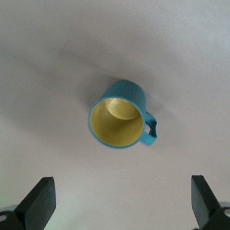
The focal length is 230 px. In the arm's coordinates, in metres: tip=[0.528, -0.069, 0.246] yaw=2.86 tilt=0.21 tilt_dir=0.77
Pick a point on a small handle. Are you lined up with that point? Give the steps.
Small handle: pixel (151, 128)
Where the gripper would land: (145, 87)
Gap right in the picture ≈ 0.010 m
Gap up in the picture ≈ -0.066 m
Picture right, in the arm's axes = (cos(yaw), sin(yaw)) = (cos(2.86), sin(2.86)) = (-0.961, 0.278)
Picture up, in the arm's axes = (-sin(yaw), cos(yaw)) = (-0.278, -0.961)
Move = gap right × picture right + gap up × picture up = 0.010 × (-0.961, 0.278) + (-0.066) × (-0.278, -0.961) = (0.009, 0.066) m
Goal = tip + move = (0.528, -0.069) + (0.009, 0.066) = (0.537, -0.003) m
Distance to move = √(0.009² + 0.066²) = 0.067 m
Lined up (within 0.02 m)? 0.067 ≥ 0.02, so no
